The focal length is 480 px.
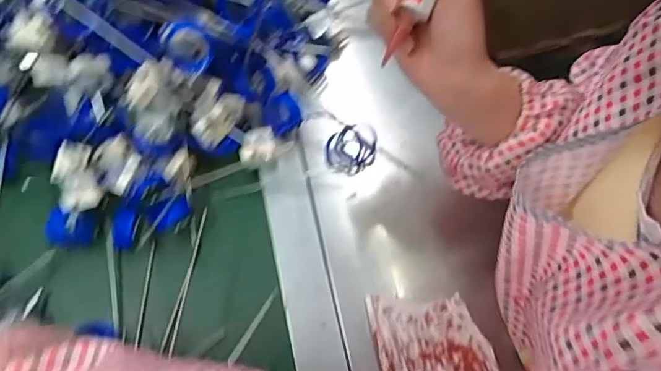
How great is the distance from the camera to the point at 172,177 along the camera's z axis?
50.2cm

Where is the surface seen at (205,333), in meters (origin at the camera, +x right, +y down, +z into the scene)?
(-0.122, 0.145, 0.473)

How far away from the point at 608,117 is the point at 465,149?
0.423 feet

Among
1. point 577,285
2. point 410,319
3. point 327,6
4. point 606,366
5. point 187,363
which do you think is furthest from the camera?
point 327,6

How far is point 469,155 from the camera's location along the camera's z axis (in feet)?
1.273

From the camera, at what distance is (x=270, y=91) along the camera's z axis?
0.530 m

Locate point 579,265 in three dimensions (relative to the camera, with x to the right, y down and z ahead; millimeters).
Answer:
(132, 43, 257)

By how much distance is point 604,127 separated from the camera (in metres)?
0.276

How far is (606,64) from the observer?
402 millimetres

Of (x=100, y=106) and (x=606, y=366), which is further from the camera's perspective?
(x=100, y=106)

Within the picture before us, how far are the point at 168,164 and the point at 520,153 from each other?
340mm

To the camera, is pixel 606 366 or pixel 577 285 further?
pixel 577 285

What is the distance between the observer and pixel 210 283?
496mm

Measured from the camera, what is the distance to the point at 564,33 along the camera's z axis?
1282 mm

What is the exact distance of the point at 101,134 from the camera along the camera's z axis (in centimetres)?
52.5

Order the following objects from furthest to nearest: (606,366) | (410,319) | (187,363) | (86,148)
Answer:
(86,148) > (410,319) > (187,363) > (606,366)

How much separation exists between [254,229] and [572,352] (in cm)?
35.0

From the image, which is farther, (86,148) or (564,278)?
(86,148)

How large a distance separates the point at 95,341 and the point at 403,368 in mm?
258

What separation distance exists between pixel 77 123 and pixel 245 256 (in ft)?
0.769

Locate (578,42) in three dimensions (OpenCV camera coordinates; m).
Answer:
(0.677, -0.390, 1.319)

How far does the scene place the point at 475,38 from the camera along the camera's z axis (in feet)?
1.038

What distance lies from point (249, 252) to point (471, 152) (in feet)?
0.826
